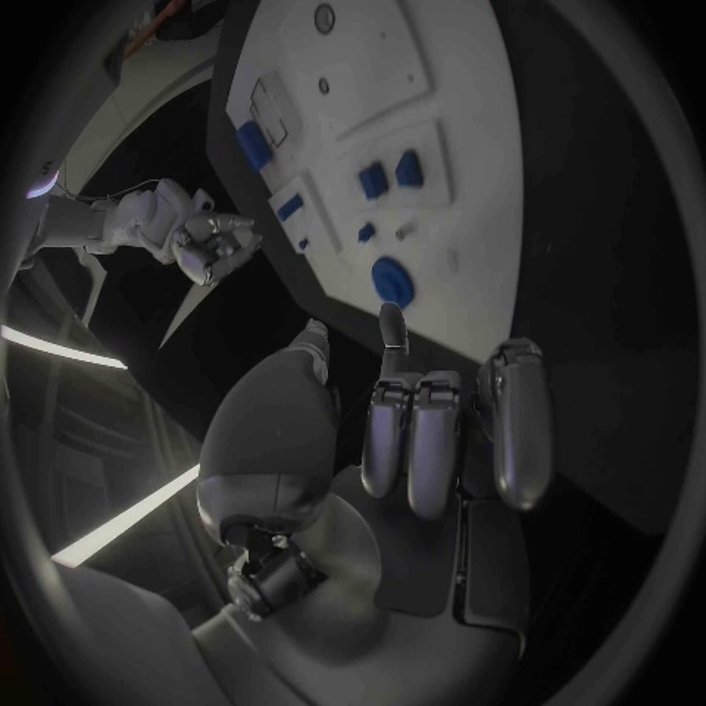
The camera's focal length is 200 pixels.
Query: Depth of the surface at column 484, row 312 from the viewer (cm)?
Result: roughly 17.7 cm
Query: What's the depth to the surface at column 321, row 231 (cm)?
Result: roughly 27.0 cm
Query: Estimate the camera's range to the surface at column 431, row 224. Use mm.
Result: roughly 159 mm
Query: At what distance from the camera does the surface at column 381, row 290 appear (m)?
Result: roughly 0.250 m
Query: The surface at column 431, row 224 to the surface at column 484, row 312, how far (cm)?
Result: roughly 8.7 cm
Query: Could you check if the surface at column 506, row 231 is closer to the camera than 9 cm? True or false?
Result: false
